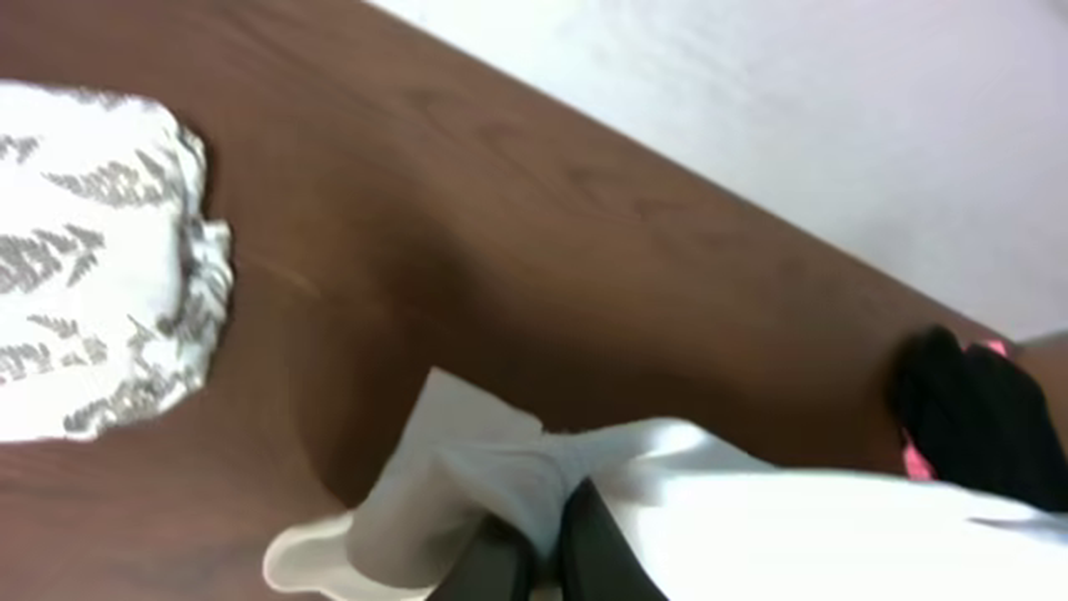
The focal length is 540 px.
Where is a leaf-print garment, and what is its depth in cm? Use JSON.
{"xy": [92, 251], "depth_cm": 34.7}
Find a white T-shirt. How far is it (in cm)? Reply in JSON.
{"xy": [501, 484], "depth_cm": 8.4}
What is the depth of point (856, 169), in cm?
68.4
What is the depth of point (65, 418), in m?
0.335
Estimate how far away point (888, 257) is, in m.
0.818
